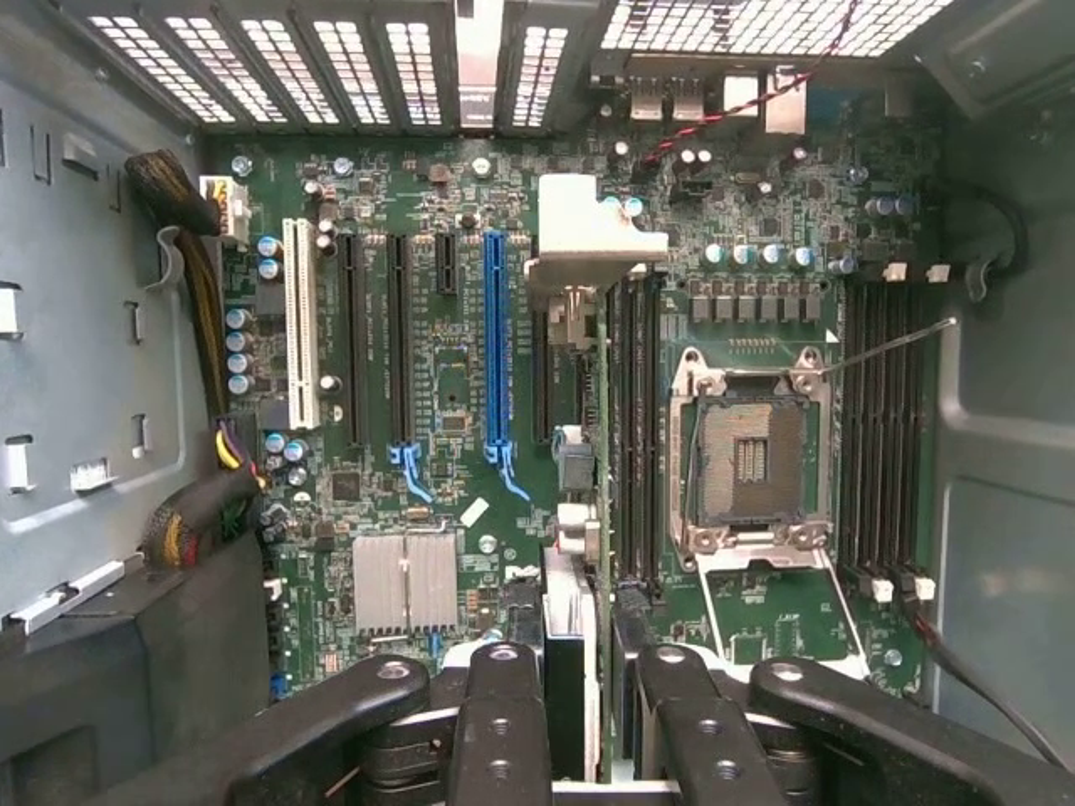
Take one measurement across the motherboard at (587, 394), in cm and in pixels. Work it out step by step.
Real size ~ 31.7 cm
Endpoints: (233, 396), (932, 394)
Size in the image = sqrt((932 - 233)**2 + (396 - 394)**2) = 699 px
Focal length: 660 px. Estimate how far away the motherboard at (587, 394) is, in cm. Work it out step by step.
Distance = focal length * real size / size in the image = 660 * 31.7 / 699 = 29.9 cm
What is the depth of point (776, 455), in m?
0.304
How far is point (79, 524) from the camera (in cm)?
18.9
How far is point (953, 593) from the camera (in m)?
0.304
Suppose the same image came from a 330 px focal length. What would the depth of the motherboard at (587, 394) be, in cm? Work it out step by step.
Distance = focal length * real size / size in the image = 330 * 31.7 / 699 = 15.0 cm
